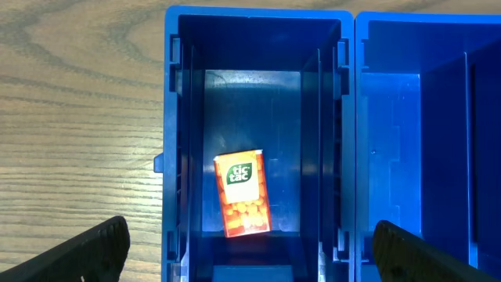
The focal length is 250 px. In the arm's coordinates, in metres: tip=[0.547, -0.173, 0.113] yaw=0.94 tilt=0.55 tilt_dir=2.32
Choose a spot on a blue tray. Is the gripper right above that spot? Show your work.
Blue tray: at (350, 93)
Going straight down, the gripper lands at: (239, 198)
Offset right in the picture: about 0.053 m
Offset up in the picture: about 0.063 m
Picture right, in the arm's axes = (cos(yaw), sin(yaw)) = (cos(0.94), sin(0.94)) = (0.590, 0.808)
Picture up, in the arm's axes = (-sin(yaw), cos(yaw)) = (-0.808, 0.590)
Move = offset right * picture right + offset up * picture up = 0.053 * (0.590, 0.808) + 0.063 * (-0.808, 0.590) = (-0.020, 0.080) m
Goal = tip + move = (0.547, -0.173) + (-0.020, 0.080) = (0.527, -0.093) m
Distance to move = sqrt((-0.020)^2 + 0.080^2) = 0.082 m
Lined up (within 0.02 m)? 0.082 >= 0.02, so no
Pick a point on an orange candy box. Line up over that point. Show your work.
Orange candy box: at (243, 194)
Going straight down, the gripper lands at: (239, 198)
Offset right in the picture: about 0.003 m
Offset up in the picture: about 0.003 m
Picture right, in the arm's axes = (cos(yaw), sin(yaw)) = (cos(0.94), sin(0.94)) = (0.590, 0.808)
Picture up, in the arm's axes = (-sin(yaw), cos(yaw)) = (-0.808, 0.590)
Move = offset right * picture right + offset up * picture up = 0.003 * (0.590, 0.808) + 0.003 * (-0.808, 0.590) = (-0.001, 0.004) m
Goal = tip + move = (0.547, -0.173) + (-0.001, 0.004) = (0.546, -0.169) m
Distance to move = sqrt((-0.001)^2 + 0.004^2) = 0.004 m
Lined up before the move (within 0.02 m)? 0.004 < 0.02, so yes
